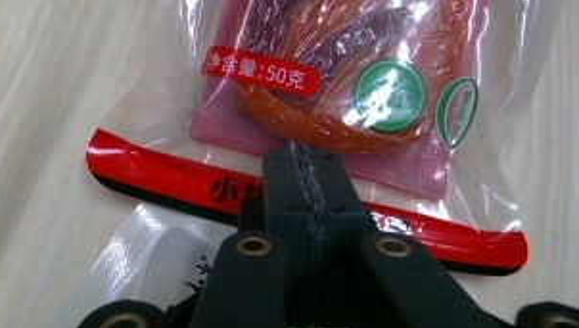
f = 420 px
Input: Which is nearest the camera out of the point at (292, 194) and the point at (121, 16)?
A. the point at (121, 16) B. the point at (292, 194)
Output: B.
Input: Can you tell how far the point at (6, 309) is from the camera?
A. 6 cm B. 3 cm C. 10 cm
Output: C.
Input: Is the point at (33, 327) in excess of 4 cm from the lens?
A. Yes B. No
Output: A.
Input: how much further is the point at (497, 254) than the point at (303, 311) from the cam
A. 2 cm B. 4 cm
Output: B.
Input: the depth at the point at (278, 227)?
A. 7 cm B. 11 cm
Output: A.
